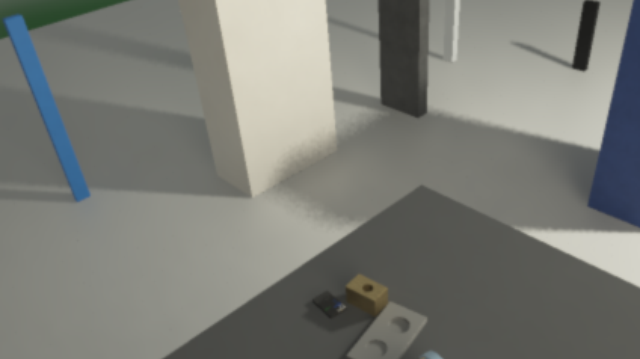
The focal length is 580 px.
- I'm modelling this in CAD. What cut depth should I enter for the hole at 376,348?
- Around 0.4 cm
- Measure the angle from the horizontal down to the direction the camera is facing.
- Around 34°
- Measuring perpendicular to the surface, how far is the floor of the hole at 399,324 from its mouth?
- Around 0.8 cm
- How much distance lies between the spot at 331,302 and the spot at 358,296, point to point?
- Around 5.3 cm
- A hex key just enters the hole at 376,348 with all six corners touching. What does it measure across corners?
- Around 3.5 cm
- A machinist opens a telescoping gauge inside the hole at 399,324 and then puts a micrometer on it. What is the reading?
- Around 3.5 cm
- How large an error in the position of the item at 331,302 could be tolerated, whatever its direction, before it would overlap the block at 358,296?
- Around 1.2 cm
